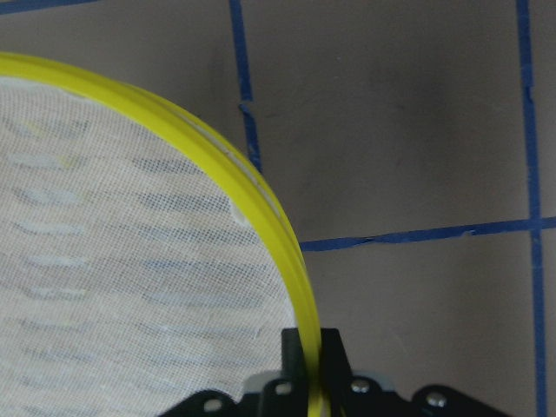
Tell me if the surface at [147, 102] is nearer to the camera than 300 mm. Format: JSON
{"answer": true}

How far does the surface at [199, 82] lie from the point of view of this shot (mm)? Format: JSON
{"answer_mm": 349}

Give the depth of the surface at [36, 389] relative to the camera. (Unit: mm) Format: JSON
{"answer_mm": 180}

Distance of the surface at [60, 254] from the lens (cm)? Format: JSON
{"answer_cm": 16.7}

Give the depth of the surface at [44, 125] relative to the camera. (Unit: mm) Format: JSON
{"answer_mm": 148}

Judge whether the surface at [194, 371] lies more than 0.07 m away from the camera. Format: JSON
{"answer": true}

